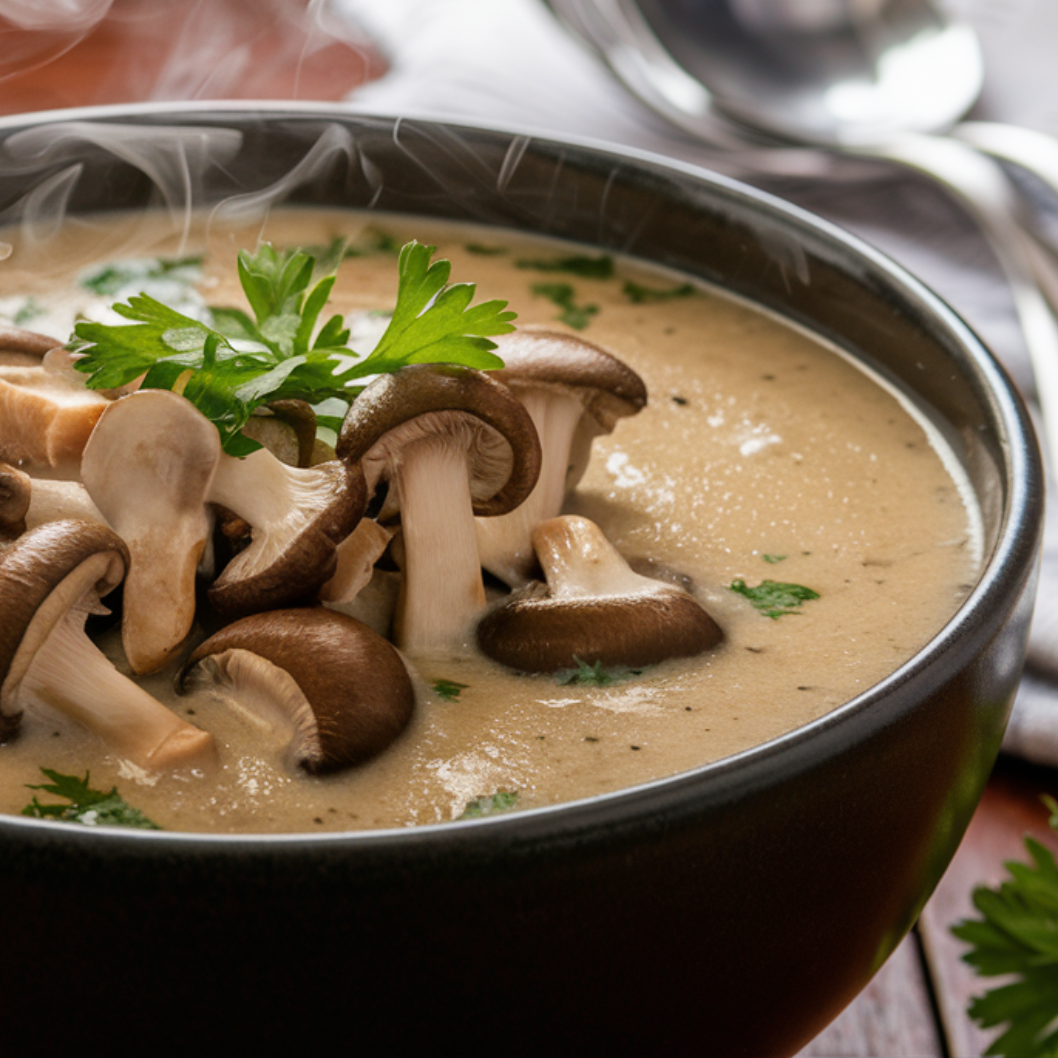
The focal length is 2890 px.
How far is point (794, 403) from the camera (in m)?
0.391
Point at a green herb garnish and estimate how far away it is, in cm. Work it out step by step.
Position in the image: (286, 342)
Edge pixels: (76, 366), (512, 314)
Size in the image = √((512 - 76)² + (366 - 314)²) = 439 px
Actual size ≈ 5.1 cm
Depth = focal length × actual size / size in the image = 2890 × 5.1 / 439 = 33.6 cm
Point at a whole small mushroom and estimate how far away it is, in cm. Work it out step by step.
Position in the image: (442, 485)
Edge pixels: (440, 363), (444, 651)
Size in the image = √((444 - 440)² + (651 - 363)²) = 288 px
Actual size ≈ 3.2 cm
Depth = focal length × actual size / size in the image = 2890 × 3.2 / 288 = 32.1 cm
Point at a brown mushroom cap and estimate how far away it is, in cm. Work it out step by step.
Position in the image: (592, 609)
Edge pixels: (495, 607), (718, 626)
Size in the image = √((718 - 495)² + (626 - 607)²) = 224 px
Actual size ≈ 2.5 cm
Depth = focal length × actual size / size in the image = 2890 × 2.5 / 224 = 32.3 cm
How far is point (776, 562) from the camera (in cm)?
34.6
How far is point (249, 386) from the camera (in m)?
0.330
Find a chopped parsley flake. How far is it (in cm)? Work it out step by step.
Position in the image: (84, 803)
Edge pixels: (27, 785), (161, 827)
Size in the image = √((161 - 27)² + (827 - 785)²) = 140 px
Actual size ≈ 1.4 cm
Depth = focal length × actual size / size in the image = 2890 × 1.4 / 140 = 28.9 cm
